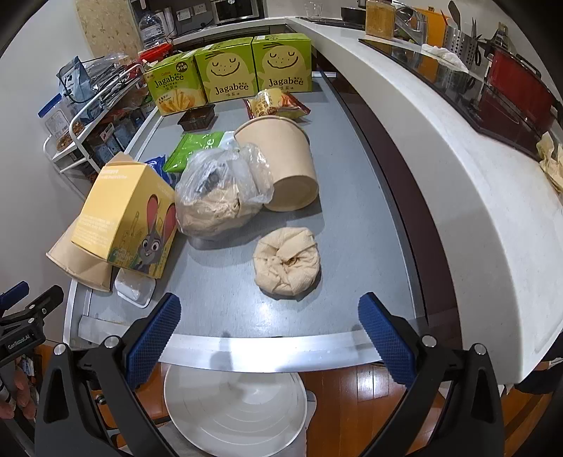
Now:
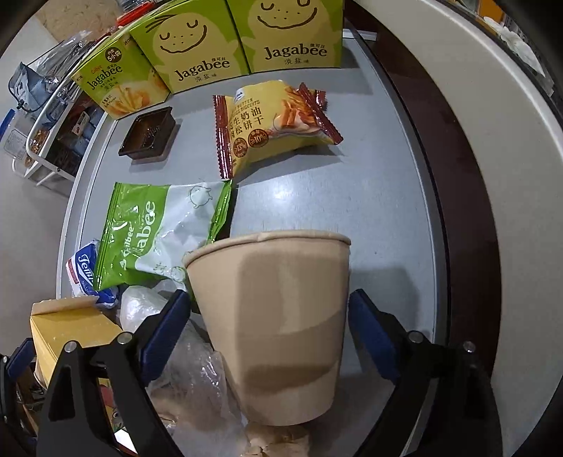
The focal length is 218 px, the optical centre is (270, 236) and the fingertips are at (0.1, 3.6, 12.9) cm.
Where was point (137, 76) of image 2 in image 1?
[191, 85]
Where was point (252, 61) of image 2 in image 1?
[261, 86]
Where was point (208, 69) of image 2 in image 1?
[235, 89]
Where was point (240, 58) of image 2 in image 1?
[255, 84]
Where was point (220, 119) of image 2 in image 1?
[249, 106]
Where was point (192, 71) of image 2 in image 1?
[225, 89]
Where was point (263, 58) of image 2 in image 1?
[268, 85]
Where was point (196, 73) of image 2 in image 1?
[227, 91]
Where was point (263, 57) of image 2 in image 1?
[267, 84]
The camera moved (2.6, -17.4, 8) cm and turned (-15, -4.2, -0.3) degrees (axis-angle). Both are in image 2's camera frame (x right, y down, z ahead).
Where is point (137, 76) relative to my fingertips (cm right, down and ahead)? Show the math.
Same point in image 1: (191, 85)
Lens distortion: too large to triangulate
Depth ≈ 16.0 cm
Right of the camera ≈ -15.1 cm
Down from the camera ≈ -18.3 cm
Offset = (right, down, depth) - fingertips = (-15.1, -18.3, 16.0) - (0.1, 3.6, 12.9) = (-15.2, -21.9, 3.1) cm
Is that point where the fingertips would close? no
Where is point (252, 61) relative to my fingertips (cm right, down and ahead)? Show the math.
Same point in image 1: (261, 86)
Lens distortion: too large to triangulate
Depth ≈ 17.5 cm
Right of the camera ≈ -2.0 cm
Down from the camera ≈ -18.7 cm
Offset = (right, down, depth) - fingertips = (-2.0, -18.7, 17.5) - (0.1, 3.6, 12.9) = (-2.1, -22.3, 4.6) cm
Is that point where the fingertips would close? no
